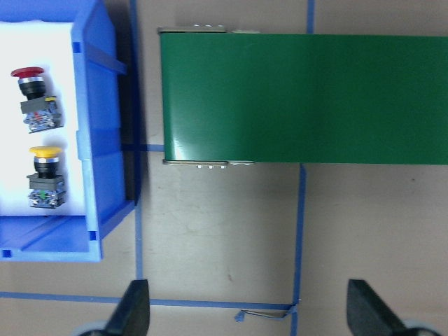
Q1. How much up-down offset separates the yellow-capped button @ (45, 152) from the TCP's approach line in the tool frame, in millimeters?
A1. Approximately 50 mm up.

Q2. What forward advance puts the fingertips level with the yellow-capped button @ (45, 152), in millimeters?
A2. Something like 256 mm.

Q3. Relative to my fingertips, how far to the side is the yellow-capped button @ (45, 152), in millimeters?
A3. Should be 242 mm left.

